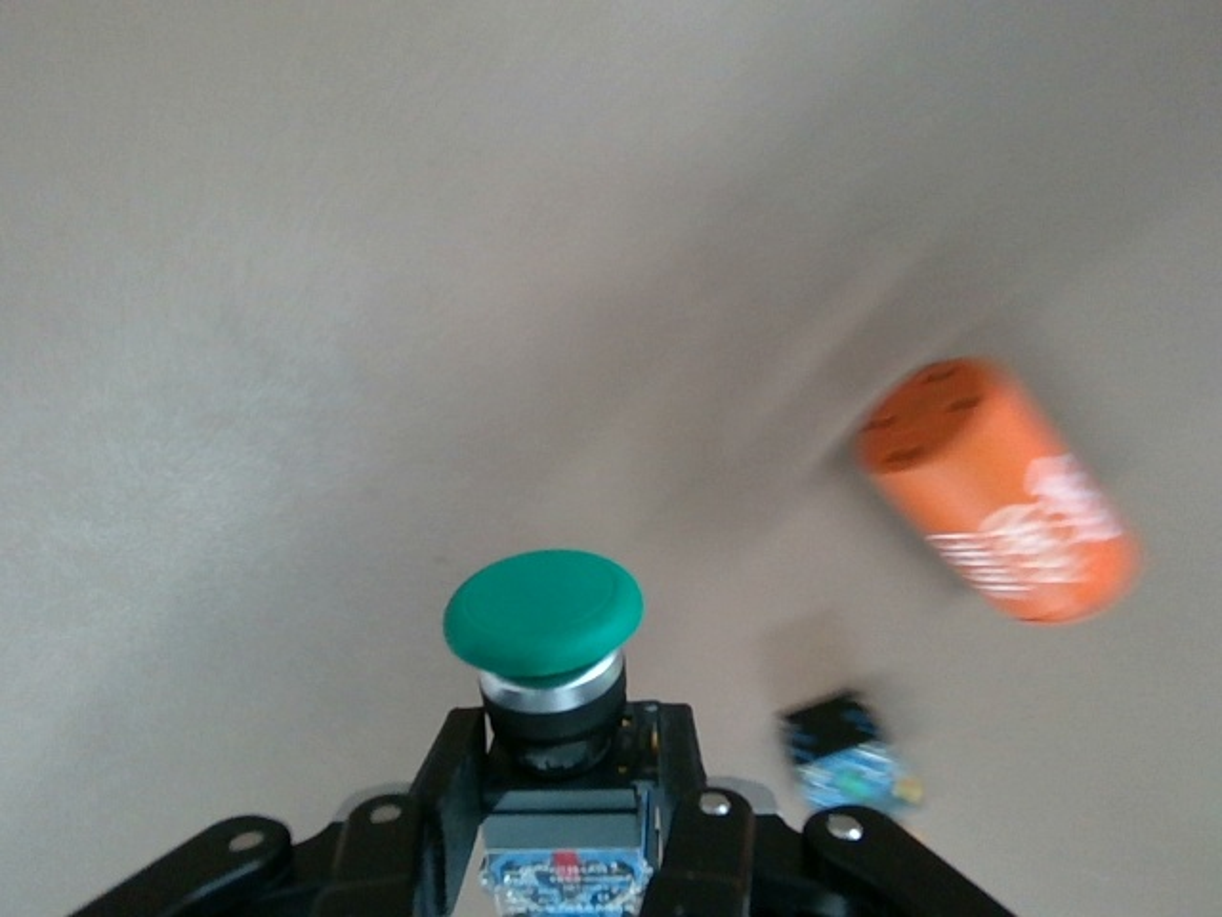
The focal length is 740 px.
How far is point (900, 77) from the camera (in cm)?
19.5
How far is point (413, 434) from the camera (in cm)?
22.6
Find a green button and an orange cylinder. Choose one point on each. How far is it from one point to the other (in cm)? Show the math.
Green button: at (541, 612), depth ≈ 13.2 cm
Orange cylinder: at (961, 449), depth ≈ 20.2 cm
Difference across the image ≈ 11.2 cm
Depth difference = 20.2 - 13.2 = 7.0 cm
Total distance = √(difference across the image² + depth difference²) = √(11.2² + 7.0²) = 13.2 cm
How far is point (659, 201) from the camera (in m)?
0.20
